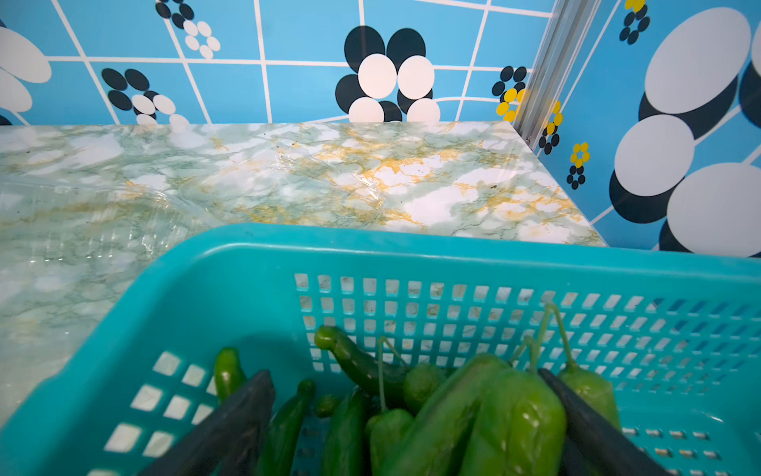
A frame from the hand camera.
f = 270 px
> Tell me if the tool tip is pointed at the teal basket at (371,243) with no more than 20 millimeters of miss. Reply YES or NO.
NO.
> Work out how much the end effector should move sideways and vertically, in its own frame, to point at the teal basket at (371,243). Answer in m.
left: 0.010, up: 0.035
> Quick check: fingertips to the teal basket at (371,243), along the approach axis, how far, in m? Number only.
0.035
